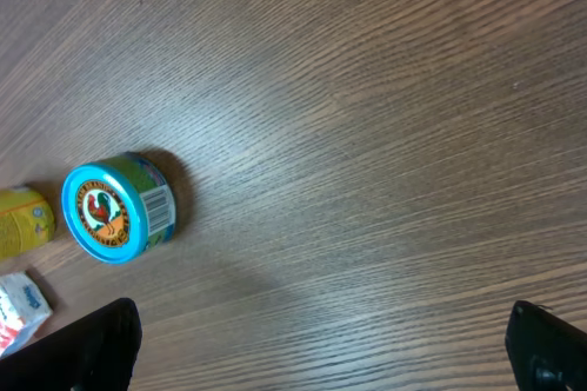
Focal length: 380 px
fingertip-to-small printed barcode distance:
198 mm
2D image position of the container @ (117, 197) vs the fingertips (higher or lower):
Higher
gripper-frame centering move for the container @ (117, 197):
Left 135 mm, then down 43 mm
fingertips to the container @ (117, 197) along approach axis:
147 mm
